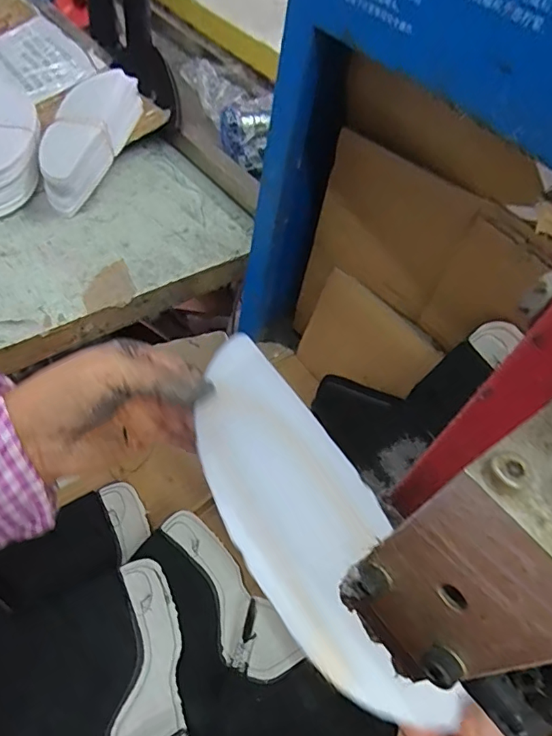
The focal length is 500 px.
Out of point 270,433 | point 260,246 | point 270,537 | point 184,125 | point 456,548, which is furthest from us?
point 184,125

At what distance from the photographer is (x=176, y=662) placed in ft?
1.095

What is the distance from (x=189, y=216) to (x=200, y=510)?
15.81 inches

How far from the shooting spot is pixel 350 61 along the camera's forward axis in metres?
0.414

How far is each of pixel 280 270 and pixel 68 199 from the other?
0.983 feet

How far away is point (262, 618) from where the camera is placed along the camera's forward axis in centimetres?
37.0

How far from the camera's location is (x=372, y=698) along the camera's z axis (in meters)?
0.212

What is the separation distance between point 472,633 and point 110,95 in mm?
767

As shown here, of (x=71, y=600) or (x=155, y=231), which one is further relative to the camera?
(x=155, y=231)

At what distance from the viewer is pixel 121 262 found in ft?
1.976

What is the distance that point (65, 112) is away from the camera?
680 mm

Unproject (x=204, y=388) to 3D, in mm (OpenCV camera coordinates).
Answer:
(-43, 13, 289)

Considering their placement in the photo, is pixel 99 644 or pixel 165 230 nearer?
pixel 99 644

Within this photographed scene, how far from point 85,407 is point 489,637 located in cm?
22.5

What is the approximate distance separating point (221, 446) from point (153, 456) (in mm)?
243

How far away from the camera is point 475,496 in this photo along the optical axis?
0.286ft

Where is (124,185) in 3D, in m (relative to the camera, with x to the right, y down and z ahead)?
(-0.209, -0.243, 0.699)

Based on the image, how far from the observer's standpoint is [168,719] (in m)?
0.309

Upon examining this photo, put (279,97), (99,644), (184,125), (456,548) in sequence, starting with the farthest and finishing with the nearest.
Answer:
1. (184,125)
2. (279,97)
3. (99,644)
4. (456,548)

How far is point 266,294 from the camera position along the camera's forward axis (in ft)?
1.842

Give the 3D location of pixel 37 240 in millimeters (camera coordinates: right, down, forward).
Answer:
(-292, -152, 605)

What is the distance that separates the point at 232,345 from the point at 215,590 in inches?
8.59

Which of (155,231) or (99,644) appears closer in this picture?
(99,644)
